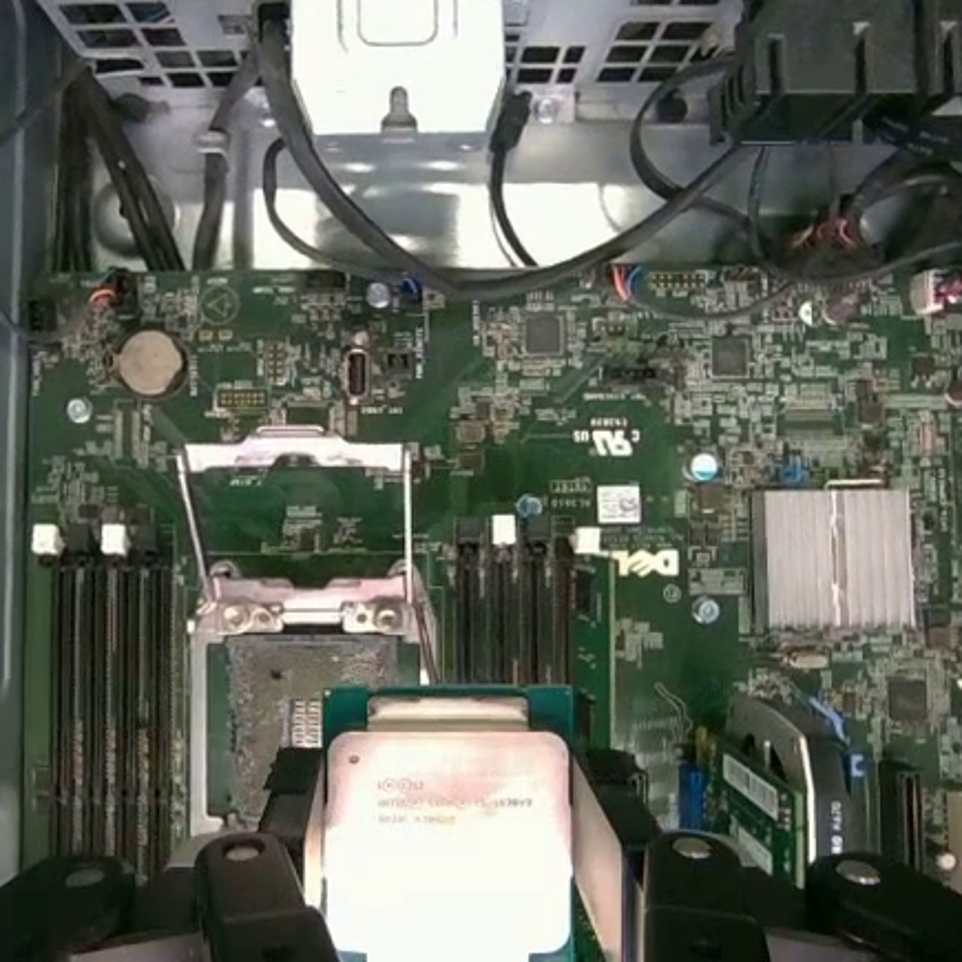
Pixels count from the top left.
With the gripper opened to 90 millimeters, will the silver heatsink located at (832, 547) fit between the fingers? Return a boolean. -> true
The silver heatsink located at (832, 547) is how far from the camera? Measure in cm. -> 25.9 centimeters
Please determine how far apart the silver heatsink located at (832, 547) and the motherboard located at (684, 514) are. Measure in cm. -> 4.3 centimeters
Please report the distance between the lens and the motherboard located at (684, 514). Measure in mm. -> 272 millimeters
